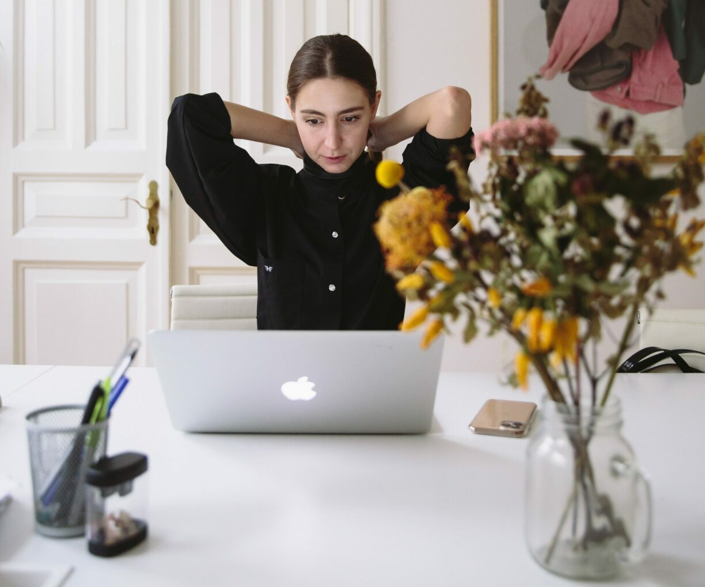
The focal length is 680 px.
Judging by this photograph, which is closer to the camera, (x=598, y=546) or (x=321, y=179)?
(x=598, y=546)

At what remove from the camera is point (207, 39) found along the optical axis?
2637 millimetres

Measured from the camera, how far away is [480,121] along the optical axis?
2590mm

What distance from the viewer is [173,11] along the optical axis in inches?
103

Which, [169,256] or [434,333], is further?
[169,256]

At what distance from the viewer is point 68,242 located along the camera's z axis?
2.67 meters

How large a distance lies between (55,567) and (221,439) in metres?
0.37

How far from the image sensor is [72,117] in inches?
104

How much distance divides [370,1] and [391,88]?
1.08ft

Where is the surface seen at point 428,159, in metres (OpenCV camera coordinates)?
(0.17, -0.30, 1.52)

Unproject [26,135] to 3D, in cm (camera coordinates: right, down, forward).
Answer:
(-128, -62, 268)

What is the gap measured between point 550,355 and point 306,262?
3.66ft

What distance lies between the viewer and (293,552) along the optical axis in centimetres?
62

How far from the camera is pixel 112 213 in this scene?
2672 mm

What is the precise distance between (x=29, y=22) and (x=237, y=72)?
2.77ft

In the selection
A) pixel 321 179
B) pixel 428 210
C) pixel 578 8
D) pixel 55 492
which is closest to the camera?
pixel 428 210

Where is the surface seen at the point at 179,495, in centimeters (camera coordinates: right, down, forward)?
(-19, 22, 76)

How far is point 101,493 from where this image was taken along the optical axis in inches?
24.7

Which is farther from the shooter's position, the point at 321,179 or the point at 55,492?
the point at 321,179

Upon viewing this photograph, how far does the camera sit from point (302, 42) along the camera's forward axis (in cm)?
262

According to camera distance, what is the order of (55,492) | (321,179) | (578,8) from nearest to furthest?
(55,492) → (321,179) → (578,8)

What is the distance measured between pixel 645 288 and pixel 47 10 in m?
2.78

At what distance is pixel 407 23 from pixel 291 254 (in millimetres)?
1376
